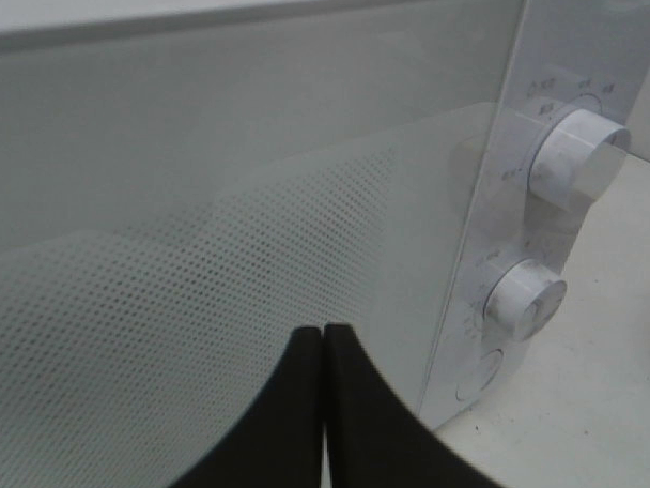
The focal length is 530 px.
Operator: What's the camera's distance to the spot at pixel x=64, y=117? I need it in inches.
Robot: 3.8 in.
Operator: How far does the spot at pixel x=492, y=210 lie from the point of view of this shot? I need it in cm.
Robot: 20.6 cm.
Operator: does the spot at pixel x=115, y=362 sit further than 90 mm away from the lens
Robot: Yes.
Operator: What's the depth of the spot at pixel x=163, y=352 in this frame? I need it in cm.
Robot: 14.0 cm.
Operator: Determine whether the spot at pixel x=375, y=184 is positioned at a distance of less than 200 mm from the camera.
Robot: Yes.
